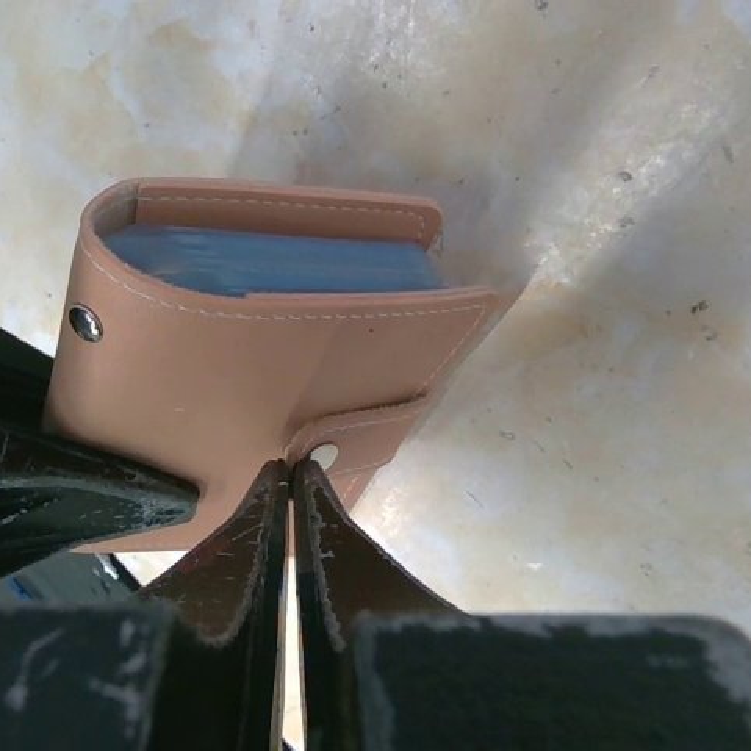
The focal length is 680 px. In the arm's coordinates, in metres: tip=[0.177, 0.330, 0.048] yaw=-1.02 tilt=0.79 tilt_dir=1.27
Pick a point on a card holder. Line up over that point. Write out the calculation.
Card holder: at (207, 384)
Where the gripper would land: (371, 425)
Error right in the image ≈ -0.001 m
Error up in the image ≈ 0.027 m
Image right, in the arm's axes = (cos(yaw), sin(yaw)) = (cos(-1.02), sin(-1.02)) = (0.523, -0.852)
Image up, in the arm's axes = (-sin(yaw), cos(yaw)) = (0.852, 0.523)
Move = error right × image right + error up × image up = -0.001 × (0.523, -0.852) + 0.027 × (0.852, 0.523) = (0.022, 0.015) m
New position = tip + move = (0.177, 0.330) + (0.022, 0.015) = (0.199, 0.345) m
Length of the move = √(0.022² + 0.015²) = 0.027 m
Already lined up (within 0.02 m)? 0.027 ≥ 0.02, so no
